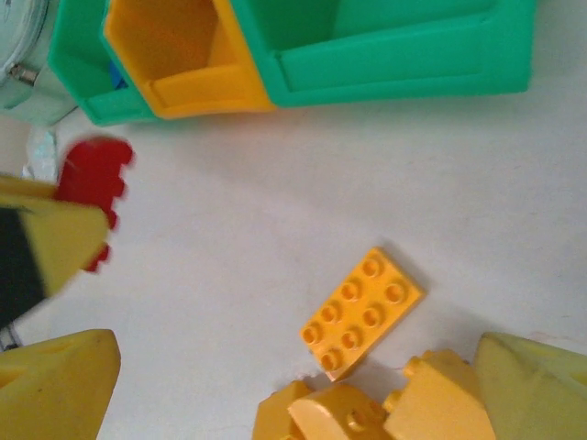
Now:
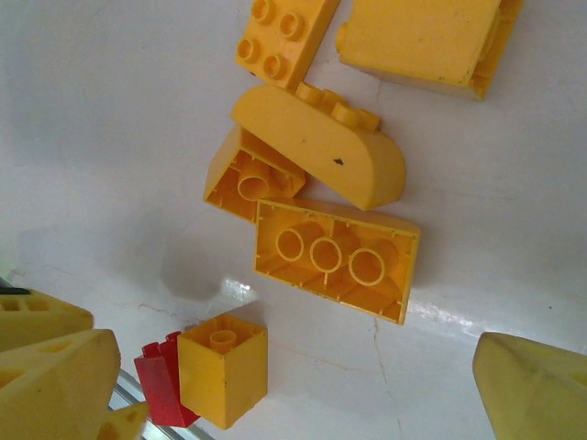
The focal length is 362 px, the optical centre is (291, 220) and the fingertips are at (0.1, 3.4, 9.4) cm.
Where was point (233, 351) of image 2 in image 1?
out of view
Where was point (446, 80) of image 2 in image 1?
out of view
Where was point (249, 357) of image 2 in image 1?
out of view
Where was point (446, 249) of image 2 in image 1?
out of view
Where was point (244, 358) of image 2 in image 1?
out of view
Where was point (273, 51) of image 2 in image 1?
[332, 349]
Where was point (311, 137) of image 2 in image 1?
out of view
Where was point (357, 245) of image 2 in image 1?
out of view
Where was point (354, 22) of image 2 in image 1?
[401, 408]
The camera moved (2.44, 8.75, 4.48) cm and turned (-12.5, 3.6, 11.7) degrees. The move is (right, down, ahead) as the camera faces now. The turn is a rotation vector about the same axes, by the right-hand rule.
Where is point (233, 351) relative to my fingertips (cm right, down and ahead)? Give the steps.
Same point in image 1: out of view, so can't triangulate
Depth by eye: about 16.3 cm
Right of the camera = (x - centre x) * depth / focal length = (233 - 291) * 16.3 / 362 = -2.6 cm
Down from the camera = (y - centre y) * depth / focal length = (351 - 220) * 16.3 / 362 = 5.9 cm
Offset = (right, down, depth) - fingertips = (-2.6, 5.9, 16.3) - (0.1, 3.4, 9.4) = (-2.7, 2.5, 6.9) cm
If I closed now, would that point be between the fingertips? no
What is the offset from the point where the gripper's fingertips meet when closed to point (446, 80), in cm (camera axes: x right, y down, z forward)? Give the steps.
Same point in image 1: out of view, so can't triangulate
Depth by eye: about 9.2 cm
Right of the camera = (x - centre x) * depth / focal length = (446 - 291) * 9.2 / 362 = 3.9 cm
Down from the camera = (y - centre y) * depth / focal length = (80 - 220) * 9.2 / 362 = -3.6 cm
Offset = (right, down, depth) - fingertips = (3.9, -3.6, 9.2) - (0.1, 3.4, 9.4) = (3.8, -7.0, -0.2) cm
If I closed now, would that point be between the fingertips? no
